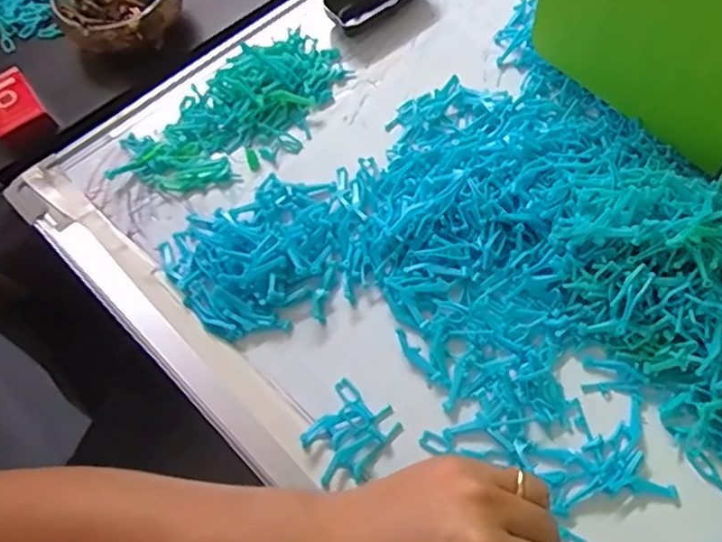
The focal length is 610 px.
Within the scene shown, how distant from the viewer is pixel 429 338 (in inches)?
18.85

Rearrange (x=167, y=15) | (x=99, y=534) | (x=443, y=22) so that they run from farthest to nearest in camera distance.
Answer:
1. (x=167, y=15)
2. (x=443, y=22)
3. (x=99, y=534)

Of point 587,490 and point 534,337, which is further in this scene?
point 534,337

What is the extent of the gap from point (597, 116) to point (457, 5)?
196mm

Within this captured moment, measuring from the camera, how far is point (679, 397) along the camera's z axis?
0.422 meters

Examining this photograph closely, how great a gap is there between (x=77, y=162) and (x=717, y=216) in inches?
21.16

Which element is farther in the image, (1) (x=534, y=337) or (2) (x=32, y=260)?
(2) (x=32, y=260)

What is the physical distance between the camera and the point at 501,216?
48.4cm

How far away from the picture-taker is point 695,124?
535mm

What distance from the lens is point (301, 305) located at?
1.637 feet

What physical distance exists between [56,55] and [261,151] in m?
0.419

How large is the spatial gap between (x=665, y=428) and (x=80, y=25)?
778 mm

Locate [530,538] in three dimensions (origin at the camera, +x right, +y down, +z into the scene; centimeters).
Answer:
(8.1, 12.6, 28.3)

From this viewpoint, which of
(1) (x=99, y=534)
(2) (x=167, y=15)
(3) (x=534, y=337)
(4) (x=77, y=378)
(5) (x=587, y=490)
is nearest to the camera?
(1) (x=99, y=534)

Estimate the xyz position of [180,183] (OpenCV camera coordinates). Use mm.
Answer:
(-152, -77, 567)

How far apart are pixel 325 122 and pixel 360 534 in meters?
0.385

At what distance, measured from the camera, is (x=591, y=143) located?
1.671 feet

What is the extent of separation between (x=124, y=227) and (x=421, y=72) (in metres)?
0.300

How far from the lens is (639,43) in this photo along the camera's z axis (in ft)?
1.648

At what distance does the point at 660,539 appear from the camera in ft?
1.300

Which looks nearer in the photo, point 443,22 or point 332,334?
point 332,334

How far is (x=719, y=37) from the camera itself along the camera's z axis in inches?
19.18

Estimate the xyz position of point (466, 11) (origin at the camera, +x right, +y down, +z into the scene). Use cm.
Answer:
(11.1, -26.8, 61.6)
